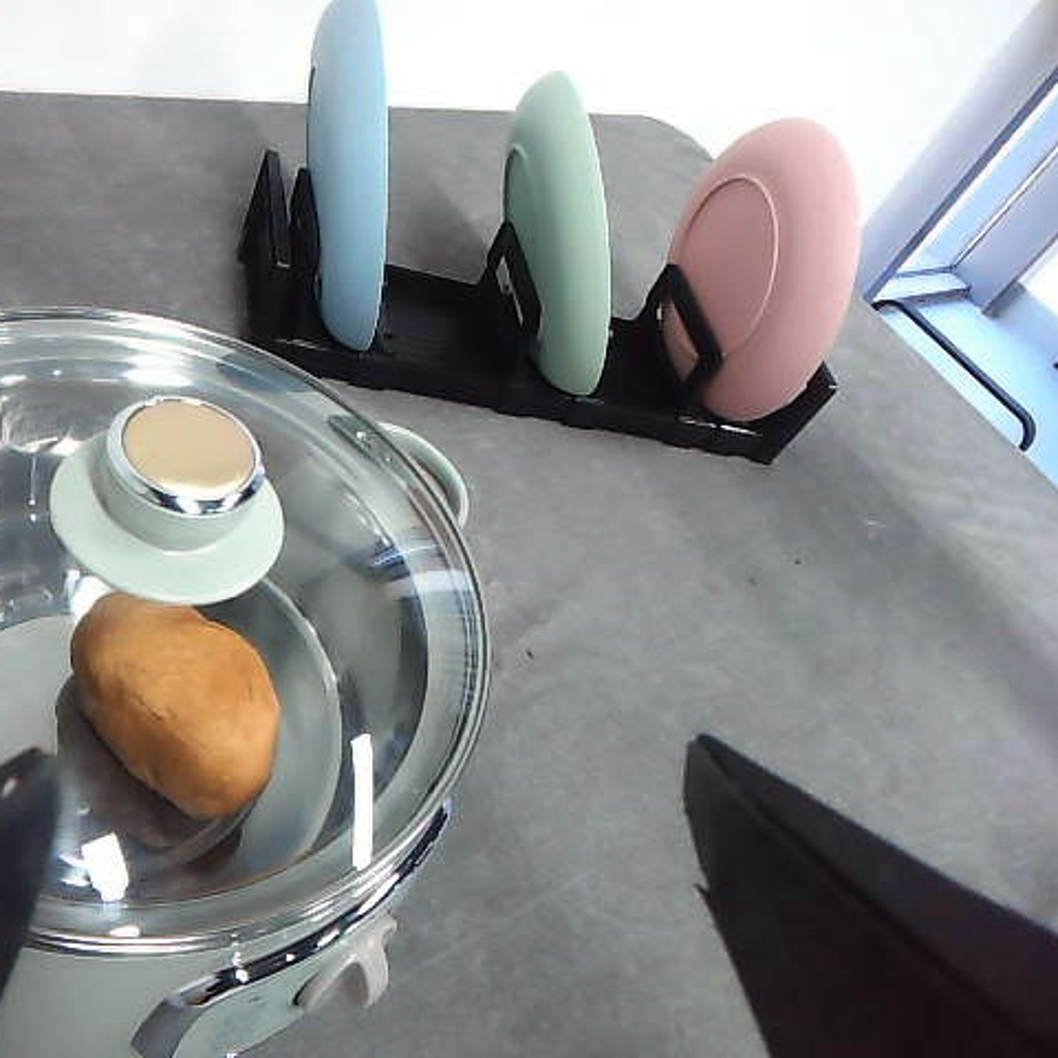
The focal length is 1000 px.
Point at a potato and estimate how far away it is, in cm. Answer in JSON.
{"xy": [177, 693], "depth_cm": 34.7}
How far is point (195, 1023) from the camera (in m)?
0.290
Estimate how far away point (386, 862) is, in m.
0.302
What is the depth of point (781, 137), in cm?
64.1
